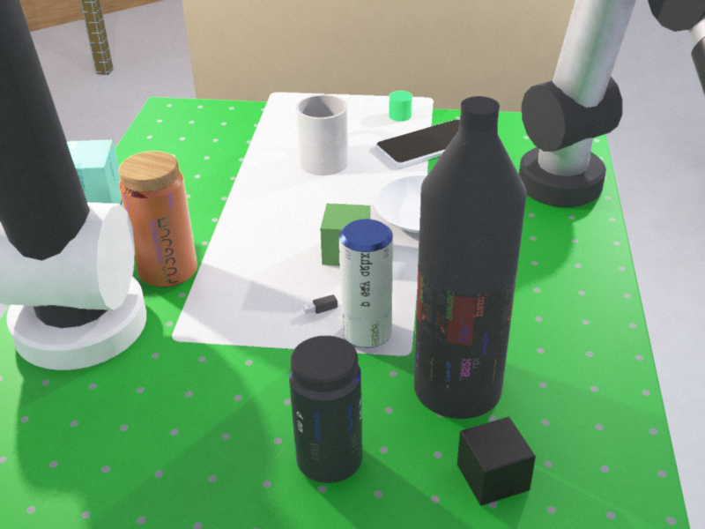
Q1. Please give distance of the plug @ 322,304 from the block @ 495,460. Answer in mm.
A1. 295

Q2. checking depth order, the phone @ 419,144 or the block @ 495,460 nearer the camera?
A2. block

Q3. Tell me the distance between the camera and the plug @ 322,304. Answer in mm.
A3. 950

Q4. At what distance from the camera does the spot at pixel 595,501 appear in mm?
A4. 754

